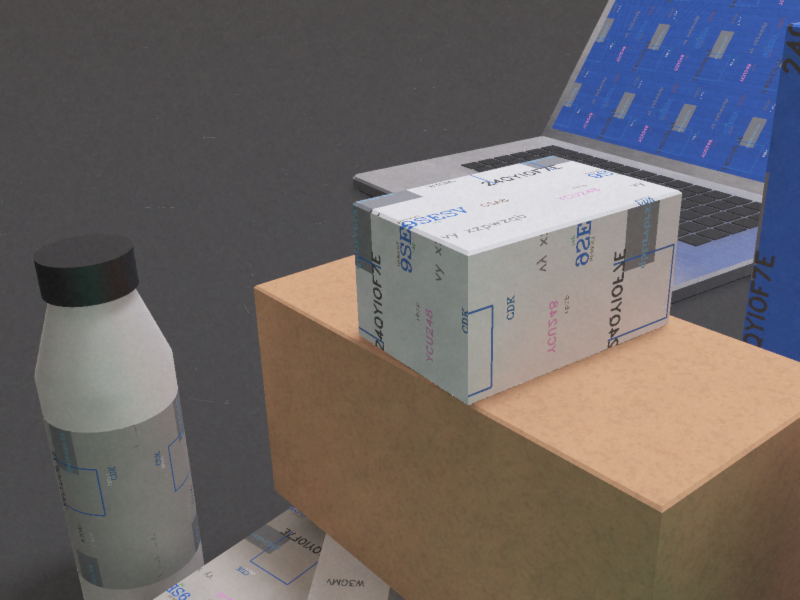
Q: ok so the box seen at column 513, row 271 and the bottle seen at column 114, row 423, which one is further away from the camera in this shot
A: the bottle
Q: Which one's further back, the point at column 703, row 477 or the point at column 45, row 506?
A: the point at column 45, row 506
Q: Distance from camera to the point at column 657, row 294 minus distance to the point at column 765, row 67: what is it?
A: -47.8 centimeters
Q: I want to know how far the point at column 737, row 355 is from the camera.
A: 24.3 centimeters
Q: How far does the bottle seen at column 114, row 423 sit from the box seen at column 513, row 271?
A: 14.3 centimeters
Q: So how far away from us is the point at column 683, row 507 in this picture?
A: 18.9 centimeters
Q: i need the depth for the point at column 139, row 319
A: 28.4 centimeters
